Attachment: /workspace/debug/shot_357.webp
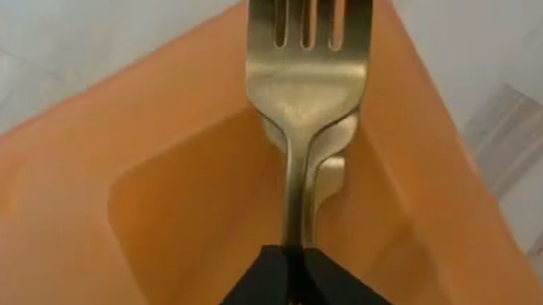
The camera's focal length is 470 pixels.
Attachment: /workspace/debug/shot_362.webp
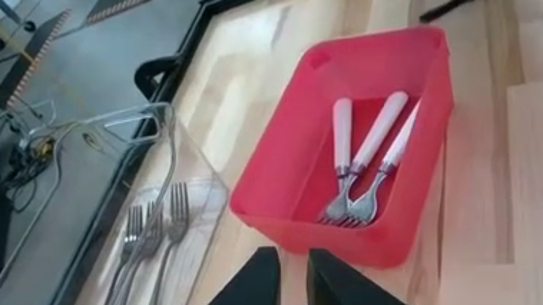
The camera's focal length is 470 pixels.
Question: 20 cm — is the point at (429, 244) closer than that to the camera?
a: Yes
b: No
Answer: b

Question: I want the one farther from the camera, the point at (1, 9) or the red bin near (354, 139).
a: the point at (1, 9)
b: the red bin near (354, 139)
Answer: a

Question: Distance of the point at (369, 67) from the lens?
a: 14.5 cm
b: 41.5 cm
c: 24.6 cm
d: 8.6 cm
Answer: b

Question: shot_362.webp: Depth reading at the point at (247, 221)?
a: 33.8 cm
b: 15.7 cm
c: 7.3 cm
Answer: a

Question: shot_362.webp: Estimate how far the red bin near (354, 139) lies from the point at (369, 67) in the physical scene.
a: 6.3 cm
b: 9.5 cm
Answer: a

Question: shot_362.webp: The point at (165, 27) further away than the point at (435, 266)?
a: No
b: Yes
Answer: b

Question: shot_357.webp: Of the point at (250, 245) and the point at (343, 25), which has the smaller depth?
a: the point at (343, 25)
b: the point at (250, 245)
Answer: a

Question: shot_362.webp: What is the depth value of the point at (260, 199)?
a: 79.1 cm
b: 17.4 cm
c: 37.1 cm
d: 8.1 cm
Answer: c

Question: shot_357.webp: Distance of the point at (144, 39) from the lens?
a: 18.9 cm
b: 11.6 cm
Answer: a

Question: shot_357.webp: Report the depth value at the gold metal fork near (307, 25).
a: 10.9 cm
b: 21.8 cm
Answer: a

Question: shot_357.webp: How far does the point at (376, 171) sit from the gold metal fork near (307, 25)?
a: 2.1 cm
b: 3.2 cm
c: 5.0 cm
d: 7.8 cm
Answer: d

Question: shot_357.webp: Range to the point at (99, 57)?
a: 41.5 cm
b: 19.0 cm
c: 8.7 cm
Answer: b

